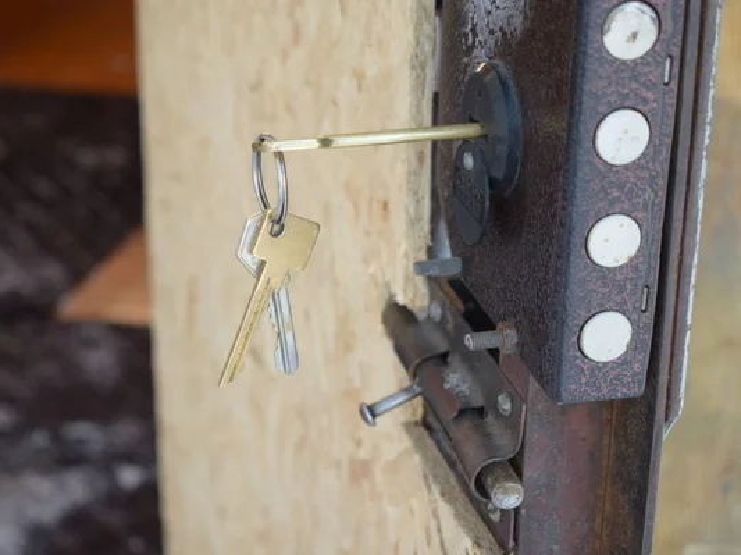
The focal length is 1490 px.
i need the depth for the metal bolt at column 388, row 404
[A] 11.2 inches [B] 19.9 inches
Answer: B
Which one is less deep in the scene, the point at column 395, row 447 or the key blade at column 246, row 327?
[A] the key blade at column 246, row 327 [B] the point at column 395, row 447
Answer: A
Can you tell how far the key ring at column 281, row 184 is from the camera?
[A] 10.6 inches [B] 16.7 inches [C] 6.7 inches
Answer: B
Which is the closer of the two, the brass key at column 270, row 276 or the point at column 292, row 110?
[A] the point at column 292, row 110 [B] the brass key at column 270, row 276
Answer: B
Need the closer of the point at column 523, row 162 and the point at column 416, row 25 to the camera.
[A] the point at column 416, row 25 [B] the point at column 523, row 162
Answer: B
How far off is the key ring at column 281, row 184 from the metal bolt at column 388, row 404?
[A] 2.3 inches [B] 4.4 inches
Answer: B
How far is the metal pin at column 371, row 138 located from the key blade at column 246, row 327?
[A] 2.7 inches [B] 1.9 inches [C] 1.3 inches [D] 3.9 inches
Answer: A
